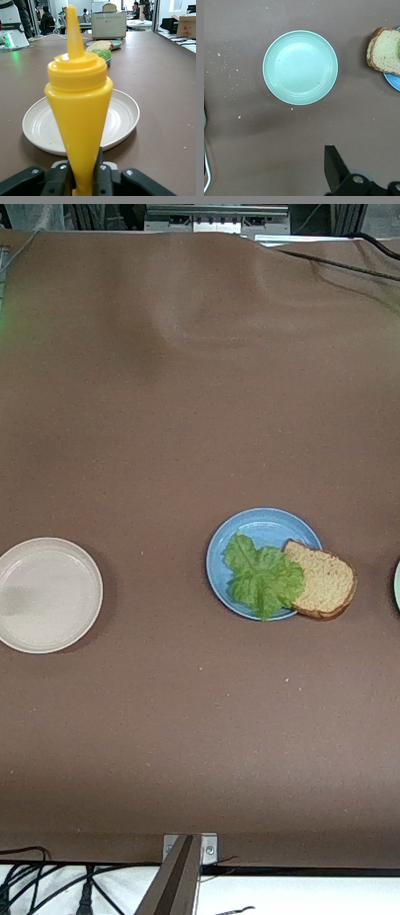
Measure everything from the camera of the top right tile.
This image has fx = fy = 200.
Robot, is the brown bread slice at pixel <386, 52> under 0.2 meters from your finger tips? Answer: no
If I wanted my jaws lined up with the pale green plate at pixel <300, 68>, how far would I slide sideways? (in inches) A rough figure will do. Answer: Just about 3 inches right.
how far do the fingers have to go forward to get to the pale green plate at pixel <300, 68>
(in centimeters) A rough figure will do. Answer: About 39 centimeters.
